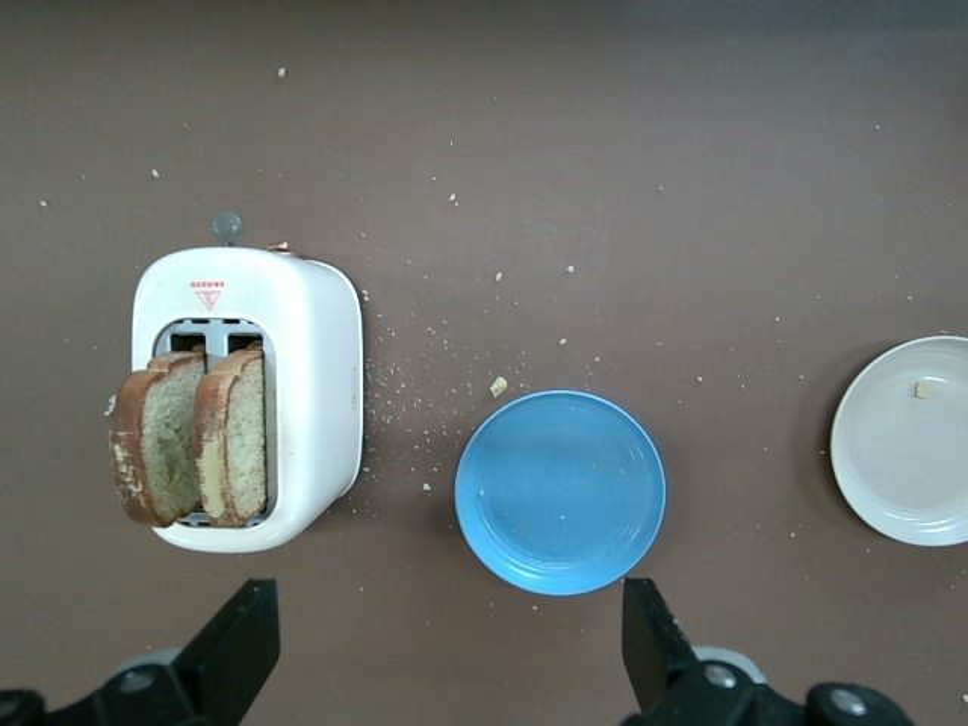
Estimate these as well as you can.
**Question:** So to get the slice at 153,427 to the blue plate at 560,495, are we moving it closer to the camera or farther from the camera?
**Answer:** Farther

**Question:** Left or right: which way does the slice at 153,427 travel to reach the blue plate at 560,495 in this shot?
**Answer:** Right

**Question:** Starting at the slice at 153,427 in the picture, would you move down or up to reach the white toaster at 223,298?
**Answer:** Up

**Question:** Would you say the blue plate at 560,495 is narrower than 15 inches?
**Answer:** Yes

